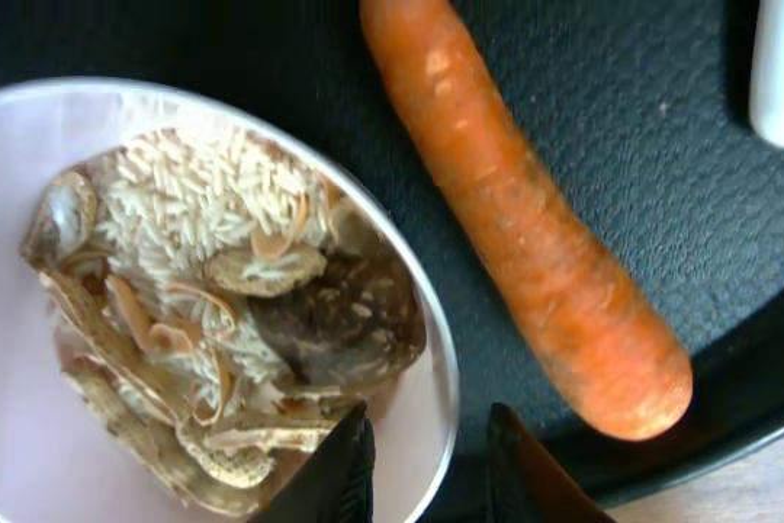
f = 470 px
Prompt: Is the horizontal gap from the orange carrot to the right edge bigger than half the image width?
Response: no

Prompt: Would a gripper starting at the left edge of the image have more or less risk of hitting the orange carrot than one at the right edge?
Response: less

